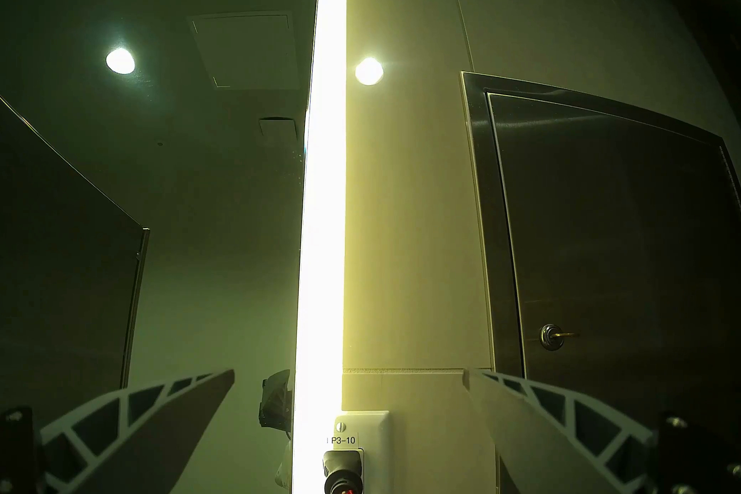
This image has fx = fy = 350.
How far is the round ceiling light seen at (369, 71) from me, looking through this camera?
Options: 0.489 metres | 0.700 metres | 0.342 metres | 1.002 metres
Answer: 0.342 metres
